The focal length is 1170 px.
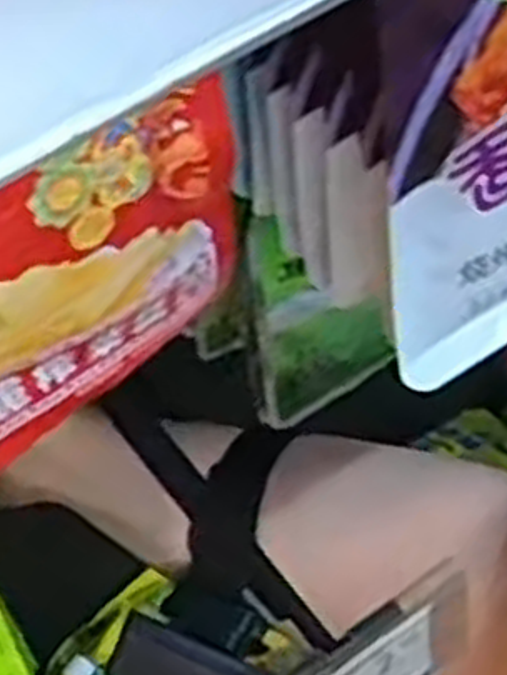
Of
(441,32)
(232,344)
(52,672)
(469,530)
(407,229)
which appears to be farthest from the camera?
(52,672)

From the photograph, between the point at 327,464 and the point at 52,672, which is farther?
the point at 52,672

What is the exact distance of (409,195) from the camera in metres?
0.276

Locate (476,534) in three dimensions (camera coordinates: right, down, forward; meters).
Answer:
(0.080, 0.070, 0.421)

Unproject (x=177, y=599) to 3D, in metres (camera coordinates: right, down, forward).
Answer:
(-0.030, 0.103, 0.470)

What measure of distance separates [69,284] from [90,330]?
0.073 feet

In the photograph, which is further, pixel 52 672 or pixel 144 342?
pixel 52 672

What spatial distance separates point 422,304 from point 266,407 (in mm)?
265

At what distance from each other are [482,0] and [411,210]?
0.053 metres

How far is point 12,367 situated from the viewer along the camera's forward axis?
27.4 centimetres

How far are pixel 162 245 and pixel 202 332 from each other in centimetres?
31.8

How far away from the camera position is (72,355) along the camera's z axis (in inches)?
11.36

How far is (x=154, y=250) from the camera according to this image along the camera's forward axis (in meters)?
0.277

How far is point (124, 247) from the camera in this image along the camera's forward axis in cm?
26.9

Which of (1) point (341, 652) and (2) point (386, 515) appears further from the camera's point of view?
(2) point (386, 515)

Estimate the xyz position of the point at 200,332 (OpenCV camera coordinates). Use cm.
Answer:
(-2.7, -0.3, 59.6)

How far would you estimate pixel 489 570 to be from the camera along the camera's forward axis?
410 millimetres

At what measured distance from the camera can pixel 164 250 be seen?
280mm

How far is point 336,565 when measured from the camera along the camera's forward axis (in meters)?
0.433

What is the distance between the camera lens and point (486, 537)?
1.369 feet

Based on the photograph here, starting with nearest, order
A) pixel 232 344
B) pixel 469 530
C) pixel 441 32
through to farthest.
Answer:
pixel 441 32 → pixel 469 530 → pixel 232 344

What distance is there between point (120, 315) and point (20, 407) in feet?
0.108
